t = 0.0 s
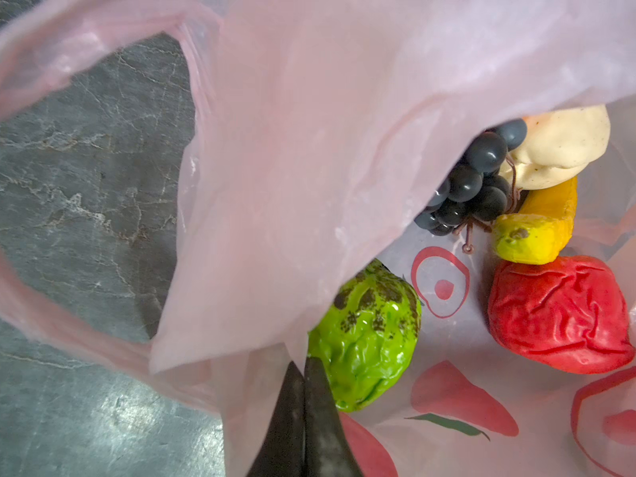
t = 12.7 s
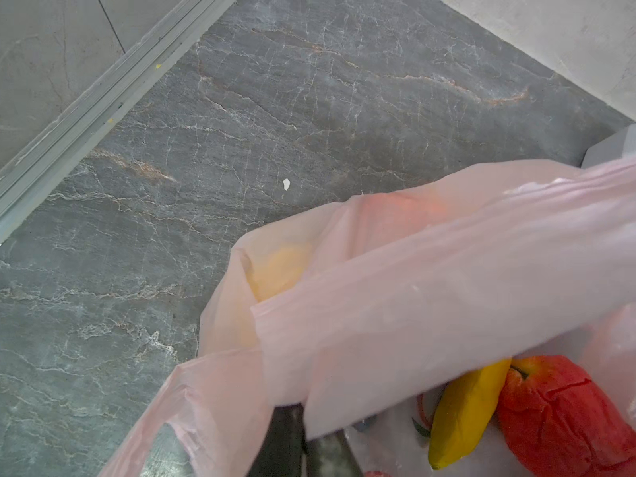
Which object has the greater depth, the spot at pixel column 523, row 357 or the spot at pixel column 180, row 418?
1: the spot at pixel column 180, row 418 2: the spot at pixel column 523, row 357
2
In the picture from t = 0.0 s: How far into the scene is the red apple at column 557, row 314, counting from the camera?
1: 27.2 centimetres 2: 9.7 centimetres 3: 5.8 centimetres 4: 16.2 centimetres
4
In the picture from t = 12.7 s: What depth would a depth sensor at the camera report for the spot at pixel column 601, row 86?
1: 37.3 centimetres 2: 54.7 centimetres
1
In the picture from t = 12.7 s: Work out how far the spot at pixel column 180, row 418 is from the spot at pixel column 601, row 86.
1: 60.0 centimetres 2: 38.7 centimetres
1
